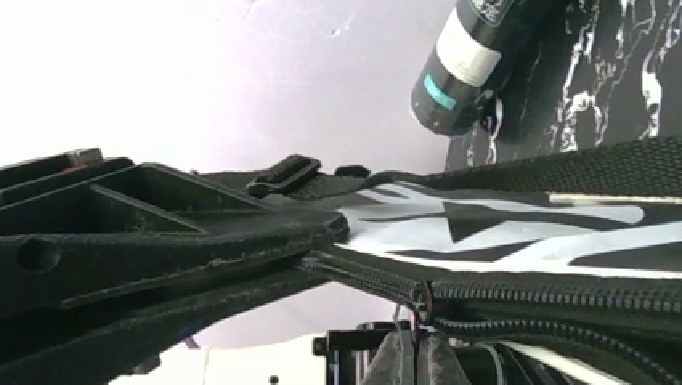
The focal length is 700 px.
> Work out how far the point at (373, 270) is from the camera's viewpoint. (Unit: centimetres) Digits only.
16.7
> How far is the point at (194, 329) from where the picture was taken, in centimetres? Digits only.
19.7
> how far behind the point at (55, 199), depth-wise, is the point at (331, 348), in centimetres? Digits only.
27.6
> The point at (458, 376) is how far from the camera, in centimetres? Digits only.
10.9
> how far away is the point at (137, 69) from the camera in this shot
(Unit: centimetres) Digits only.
71.2
